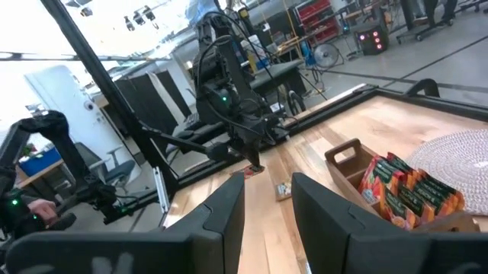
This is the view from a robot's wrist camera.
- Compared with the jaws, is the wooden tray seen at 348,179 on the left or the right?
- Right
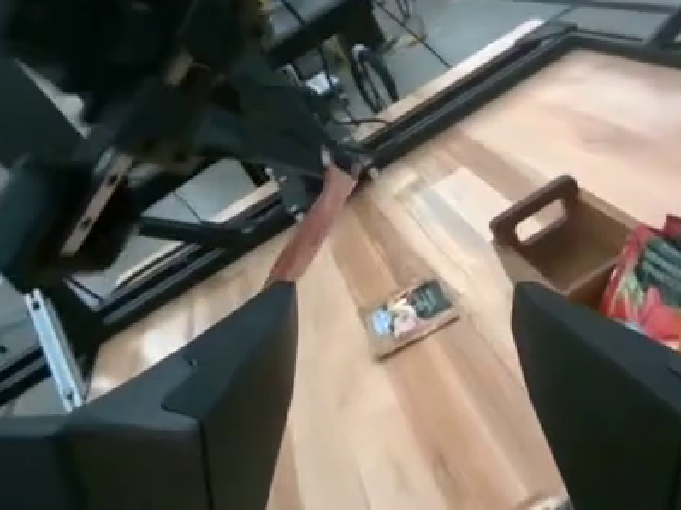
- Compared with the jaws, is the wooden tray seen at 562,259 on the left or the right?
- Right
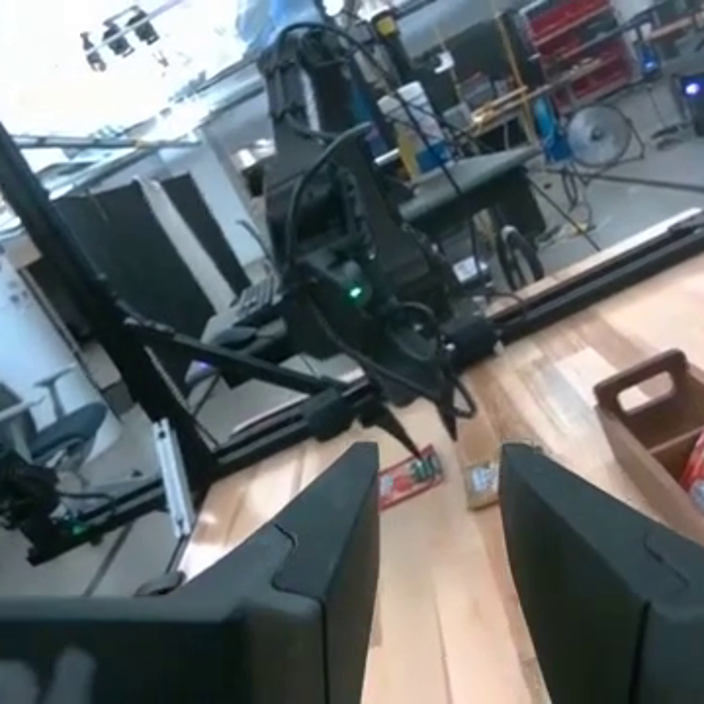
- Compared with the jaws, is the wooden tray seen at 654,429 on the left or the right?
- Right
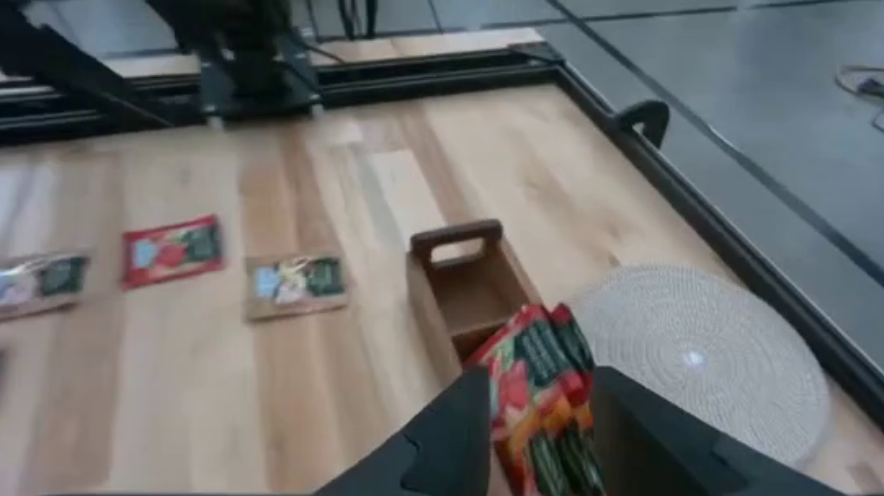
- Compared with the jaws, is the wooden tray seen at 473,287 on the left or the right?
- Left
